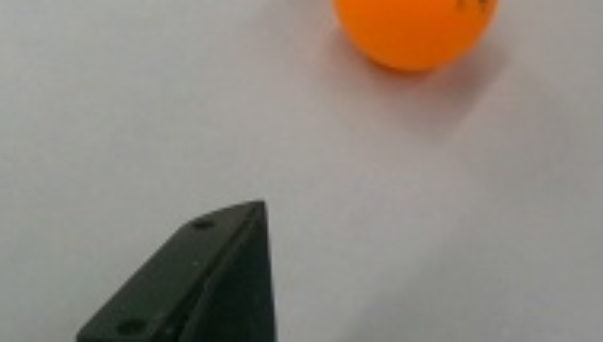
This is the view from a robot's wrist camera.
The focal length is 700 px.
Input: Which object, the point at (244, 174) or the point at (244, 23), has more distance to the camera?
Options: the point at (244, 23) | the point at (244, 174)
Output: the point at (244, 23)
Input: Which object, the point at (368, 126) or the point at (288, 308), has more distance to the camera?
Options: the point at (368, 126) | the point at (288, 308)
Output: the point at (368, 126)
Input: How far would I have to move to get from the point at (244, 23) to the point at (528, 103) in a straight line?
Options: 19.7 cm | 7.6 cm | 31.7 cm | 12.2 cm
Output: 7.6 cm
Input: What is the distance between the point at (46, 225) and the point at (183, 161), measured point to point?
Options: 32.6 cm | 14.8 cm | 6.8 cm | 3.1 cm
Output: 3.1 cm
